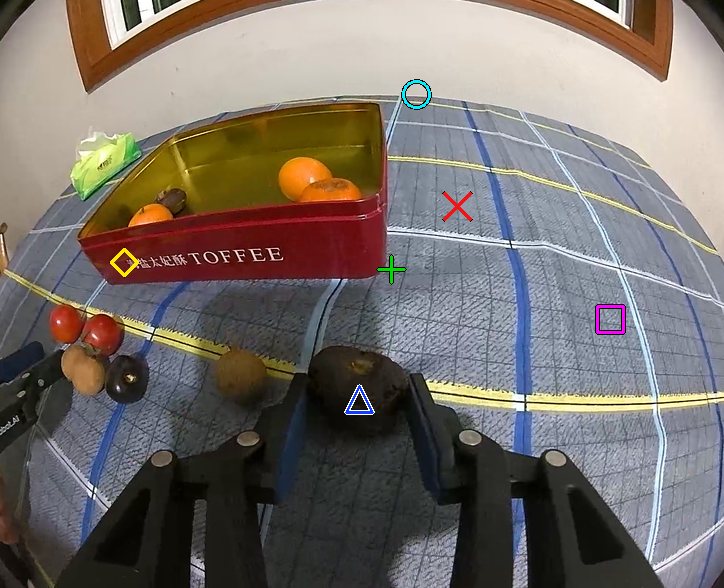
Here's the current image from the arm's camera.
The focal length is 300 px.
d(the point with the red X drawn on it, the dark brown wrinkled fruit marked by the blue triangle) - 16.7 cm
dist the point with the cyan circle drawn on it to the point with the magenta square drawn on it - 55.7 cm
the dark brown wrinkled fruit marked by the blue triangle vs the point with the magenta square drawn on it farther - the point with the magenta square drawn on it
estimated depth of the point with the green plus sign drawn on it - 17.0 cm
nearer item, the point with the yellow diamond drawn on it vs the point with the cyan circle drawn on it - the point with the yellow diamond drawn on it
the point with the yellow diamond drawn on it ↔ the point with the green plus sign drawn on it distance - 18.5 cm
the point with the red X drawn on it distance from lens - 20.9 cm
